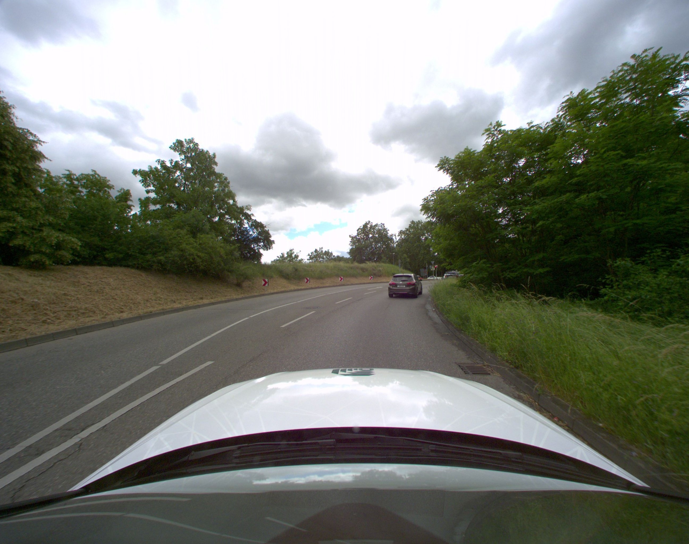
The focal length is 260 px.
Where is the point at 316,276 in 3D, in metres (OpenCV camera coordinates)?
(-3.99, 0.79, 31.64)

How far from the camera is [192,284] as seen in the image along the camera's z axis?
50.5ft

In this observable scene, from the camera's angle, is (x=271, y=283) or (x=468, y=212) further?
(x=271, y=283)

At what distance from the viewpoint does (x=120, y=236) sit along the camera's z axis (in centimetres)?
1322

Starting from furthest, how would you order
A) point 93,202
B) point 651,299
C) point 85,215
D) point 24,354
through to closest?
1. point 93,202
2. point 85,215
3. point 24,354
4. point 651,299

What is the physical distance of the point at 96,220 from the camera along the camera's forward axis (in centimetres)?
1192

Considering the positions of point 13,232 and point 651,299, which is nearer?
point 651,299

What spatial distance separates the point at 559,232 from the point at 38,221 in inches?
761

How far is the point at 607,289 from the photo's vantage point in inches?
203

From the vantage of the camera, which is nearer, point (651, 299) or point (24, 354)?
point (651, 299)

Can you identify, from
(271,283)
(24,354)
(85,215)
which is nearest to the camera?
(24,354)

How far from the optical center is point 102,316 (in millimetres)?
8102

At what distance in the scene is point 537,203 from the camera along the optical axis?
24.1 ft

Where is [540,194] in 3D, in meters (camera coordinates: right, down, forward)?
(6.14, -2.43, 8.30)

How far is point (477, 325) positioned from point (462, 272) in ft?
10.7

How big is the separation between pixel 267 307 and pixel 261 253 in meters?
15.4

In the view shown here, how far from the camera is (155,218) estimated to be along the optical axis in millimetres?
17790

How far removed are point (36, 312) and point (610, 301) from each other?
560 inches

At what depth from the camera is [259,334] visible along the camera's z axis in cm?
645

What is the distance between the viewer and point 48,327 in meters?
6.39

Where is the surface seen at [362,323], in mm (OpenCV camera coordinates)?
(390, 1570, 7688)

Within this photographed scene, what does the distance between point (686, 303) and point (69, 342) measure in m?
11.9

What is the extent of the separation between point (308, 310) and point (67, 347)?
6686 mm
